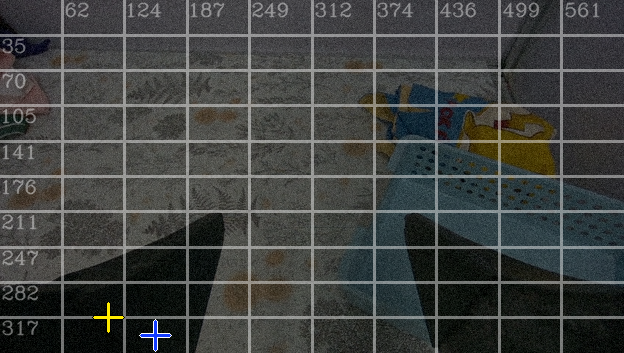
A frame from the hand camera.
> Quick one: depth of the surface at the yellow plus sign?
6.7 cm
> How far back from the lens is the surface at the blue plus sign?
8.7 cm
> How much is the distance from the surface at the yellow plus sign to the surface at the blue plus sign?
2.3 cm
